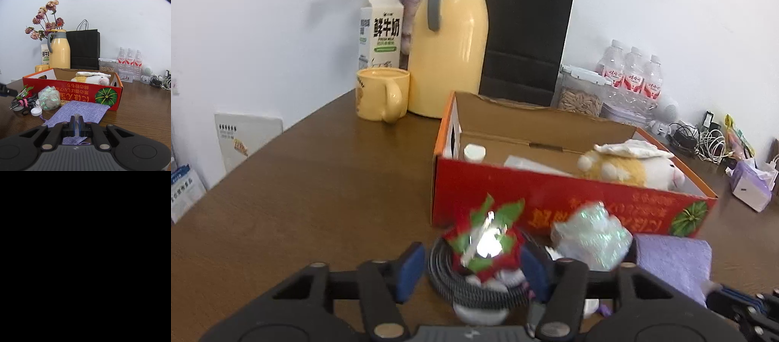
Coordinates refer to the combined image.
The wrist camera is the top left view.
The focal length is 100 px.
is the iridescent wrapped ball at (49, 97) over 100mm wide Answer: no
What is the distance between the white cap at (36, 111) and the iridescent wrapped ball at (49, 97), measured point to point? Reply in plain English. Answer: ~51mm
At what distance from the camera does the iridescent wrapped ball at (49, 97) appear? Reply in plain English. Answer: Its depth is about 240mm.
